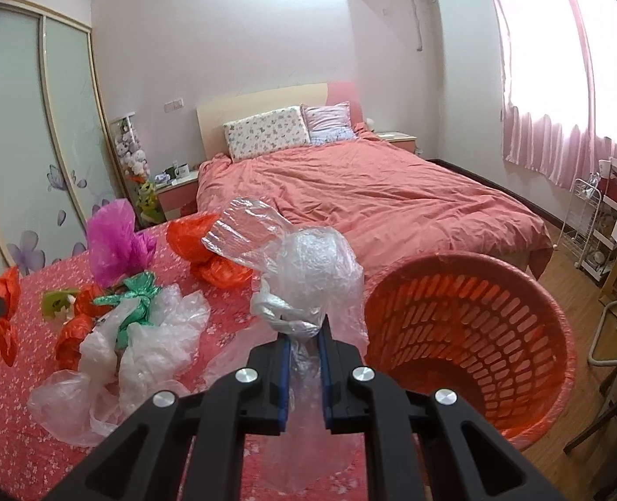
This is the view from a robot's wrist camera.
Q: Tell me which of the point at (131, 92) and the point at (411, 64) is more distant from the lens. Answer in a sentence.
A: Of the pair the point at (131, 92) and the point at (411, 64), the one farther out is the point at (411, 64).
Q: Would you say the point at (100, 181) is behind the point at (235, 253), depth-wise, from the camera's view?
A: yes
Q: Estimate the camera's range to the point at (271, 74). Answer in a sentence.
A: The point at (271, 74) has a depth from the camera of 6.7 feet.
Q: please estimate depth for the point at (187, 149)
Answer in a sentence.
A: The distance from the camera to the point at (187, 149) comes out to 7.1 feet.
